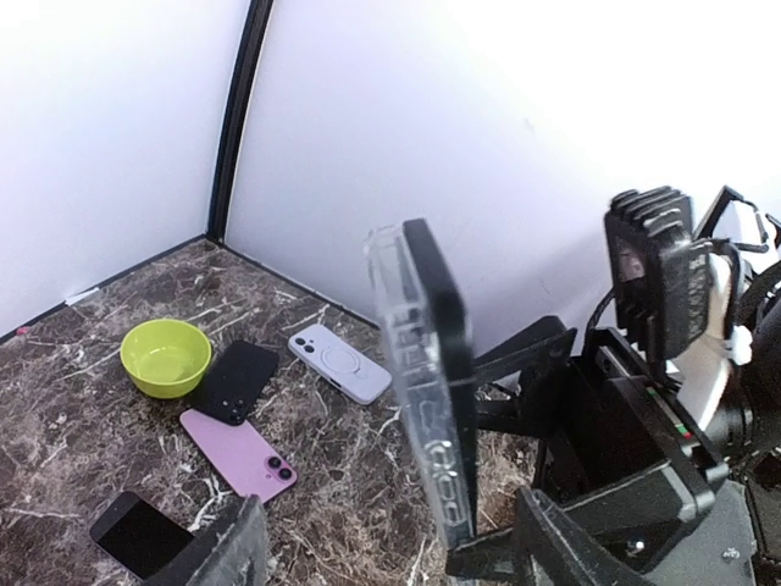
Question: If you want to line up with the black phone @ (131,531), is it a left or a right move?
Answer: To grasp the black phone @ (131,531), the jaws have to slide left.

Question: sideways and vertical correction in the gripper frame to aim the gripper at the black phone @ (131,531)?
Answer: The alignment correction needed for the black phone @ (131,531) in the gripper's frame is 0.238 meters left and 0.239 meters down.

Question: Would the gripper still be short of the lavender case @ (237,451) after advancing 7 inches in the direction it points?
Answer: yes

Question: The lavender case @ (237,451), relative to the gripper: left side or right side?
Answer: The lateral correction needed for the lavender case @ (237,451) is to the left.

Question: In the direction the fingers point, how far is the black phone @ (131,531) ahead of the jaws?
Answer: Depth-wise, along the approach, the black phone @ (131,531) lies in front of the fingers by 0.122 meters.

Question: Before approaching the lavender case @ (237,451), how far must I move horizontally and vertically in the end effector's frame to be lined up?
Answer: The in-plane displacement from the gripper axis to the lavender case @ (237,451) amounts to 0.163 meters left and 0.244 meters down.

